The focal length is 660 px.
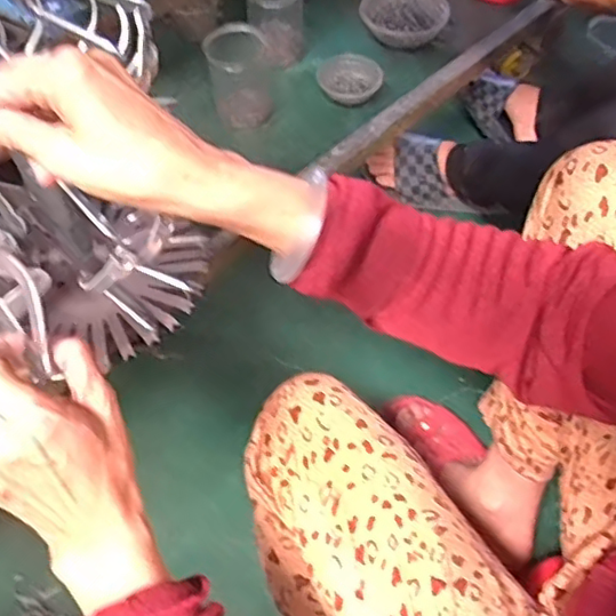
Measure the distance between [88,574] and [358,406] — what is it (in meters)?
0.271

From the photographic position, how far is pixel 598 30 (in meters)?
1.018

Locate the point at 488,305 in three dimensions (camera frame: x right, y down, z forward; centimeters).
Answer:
(9.9, -0.1, 35.3)

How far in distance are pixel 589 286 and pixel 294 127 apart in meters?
0.890

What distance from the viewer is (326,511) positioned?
0.529 meters

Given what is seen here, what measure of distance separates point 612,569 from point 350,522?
0.623 ft

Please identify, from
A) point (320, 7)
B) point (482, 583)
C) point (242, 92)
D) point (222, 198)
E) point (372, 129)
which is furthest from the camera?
point (320, 7)

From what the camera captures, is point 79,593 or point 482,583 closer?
point 79,593

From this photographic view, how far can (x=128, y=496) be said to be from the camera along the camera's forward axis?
14.86 inches

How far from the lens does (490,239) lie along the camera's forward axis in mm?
353

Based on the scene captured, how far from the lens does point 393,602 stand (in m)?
0.485

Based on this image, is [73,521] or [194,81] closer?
[73,521]

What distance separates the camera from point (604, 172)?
0.512m

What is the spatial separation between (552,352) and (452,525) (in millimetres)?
232

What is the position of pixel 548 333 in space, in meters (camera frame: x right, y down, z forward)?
(0.132, 0.014, 0.353)

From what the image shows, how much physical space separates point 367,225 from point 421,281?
43 mm

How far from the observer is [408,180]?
1.003m

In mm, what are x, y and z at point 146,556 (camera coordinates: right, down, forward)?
(-86, 133, 371)

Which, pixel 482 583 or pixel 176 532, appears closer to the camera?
pixel 482 583

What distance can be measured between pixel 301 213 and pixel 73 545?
21.7 centimetres

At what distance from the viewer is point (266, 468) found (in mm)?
572

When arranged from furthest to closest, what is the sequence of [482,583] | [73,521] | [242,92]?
1. [242,92]
2. [482,583]
3. [73,521]

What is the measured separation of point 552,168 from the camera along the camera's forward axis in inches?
21.68
